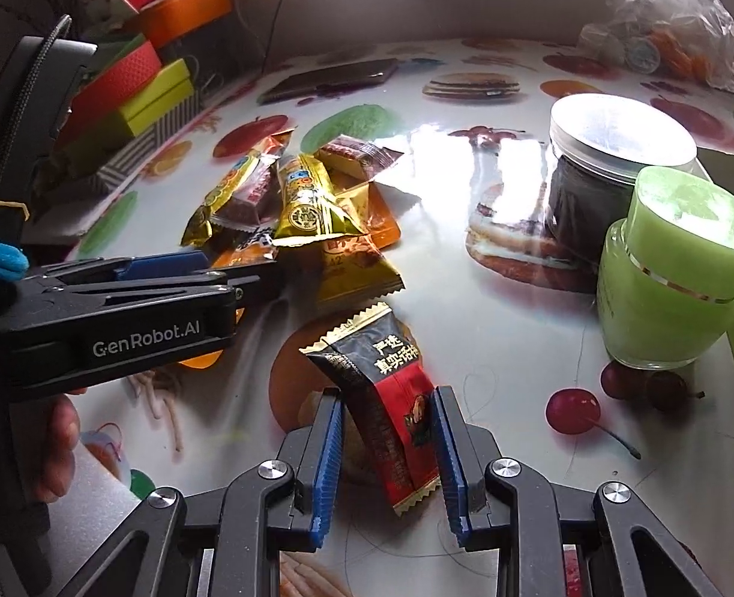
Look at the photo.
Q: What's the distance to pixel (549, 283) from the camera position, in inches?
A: 5.9
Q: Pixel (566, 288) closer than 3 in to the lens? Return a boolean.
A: False
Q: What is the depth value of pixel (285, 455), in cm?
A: 8.5
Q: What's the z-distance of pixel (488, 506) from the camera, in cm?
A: 6.7
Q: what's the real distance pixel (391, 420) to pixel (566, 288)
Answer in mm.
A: 98
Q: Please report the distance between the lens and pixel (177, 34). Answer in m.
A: 0.424
